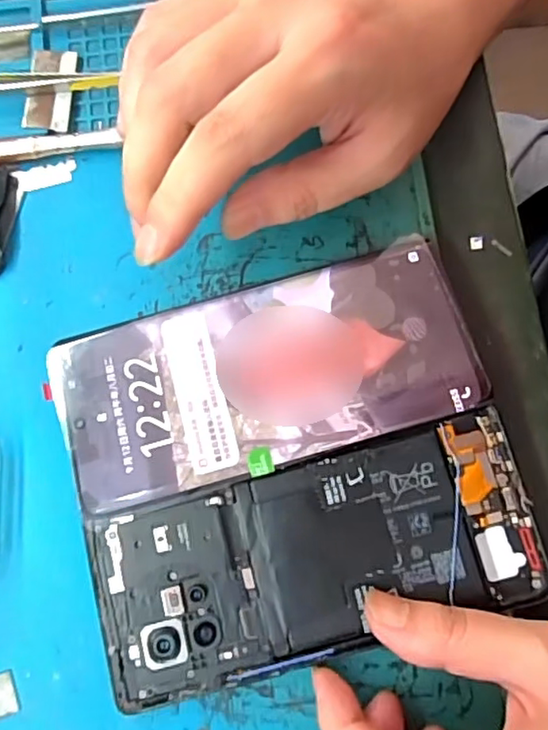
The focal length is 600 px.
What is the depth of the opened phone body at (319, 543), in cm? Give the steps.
Endpoints: (99, 617), (528, 497)
True size ≈ 16.6 cm
Apparent size = √((528 - 99)² + (617 - 497)²) = 445 px
Depth = focal length · true size / apparent size = 600 · 16.6 / 445 = 22.4 cm
